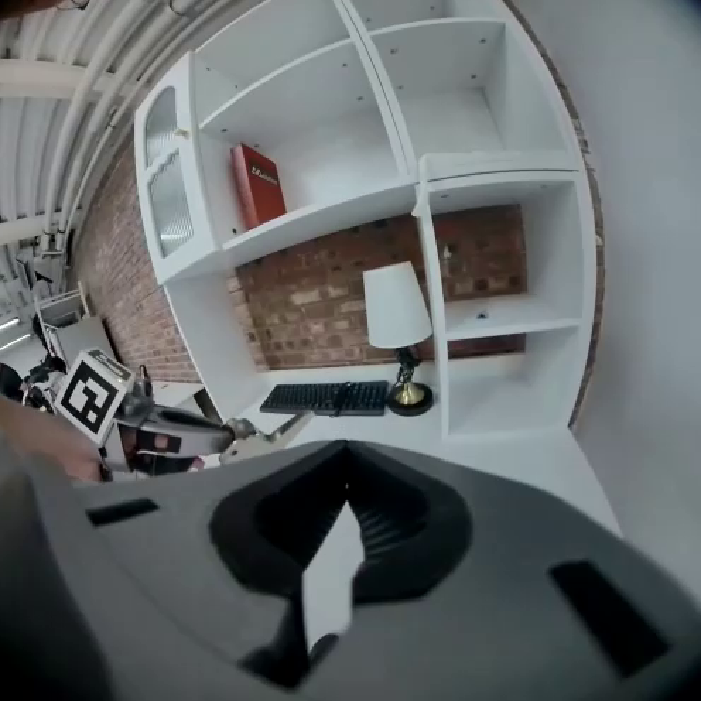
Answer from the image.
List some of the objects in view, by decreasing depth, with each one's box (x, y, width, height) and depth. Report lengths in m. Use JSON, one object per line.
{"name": "black keyboard", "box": [260, 382, 129, 35], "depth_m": 0.631}
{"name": "white table lamp", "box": [363, 261, 71, 155], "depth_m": 0.443}
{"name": "red book", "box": [232, 144, 55, 86], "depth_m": 0.437}

